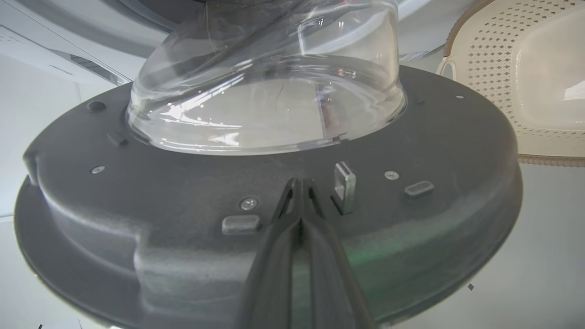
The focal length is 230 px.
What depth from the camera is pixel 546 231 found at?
37.6 centimetres

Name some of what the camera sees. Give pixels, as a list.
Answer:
- metal latch hook (345, 187)
